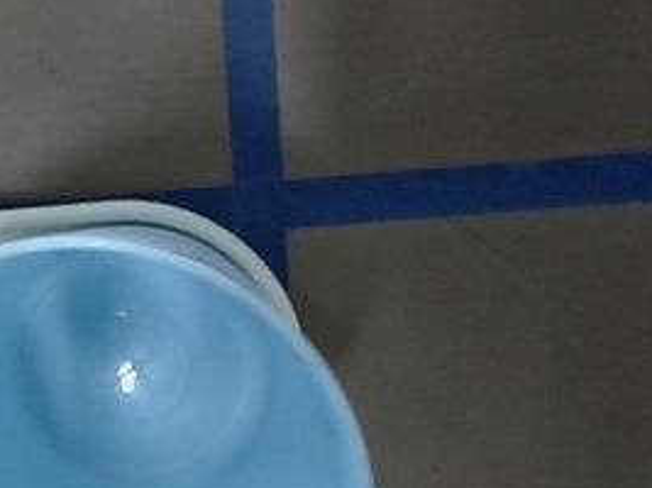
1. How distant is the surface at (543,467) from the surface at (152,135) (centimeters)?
Approx. 10.5 centimeters.
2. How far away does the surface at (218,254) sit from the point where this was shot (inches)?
Approx. 8.6 inches.
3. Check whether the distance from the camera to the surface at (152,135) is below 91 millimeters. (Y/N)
N.
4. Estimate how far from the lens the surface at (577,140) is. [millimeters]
Approx. 230 millimeters.
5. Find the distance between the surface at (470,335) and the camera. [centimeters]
Approx. 23.4 centimeters.
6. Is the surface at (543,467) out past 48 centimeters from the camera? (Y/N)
N.
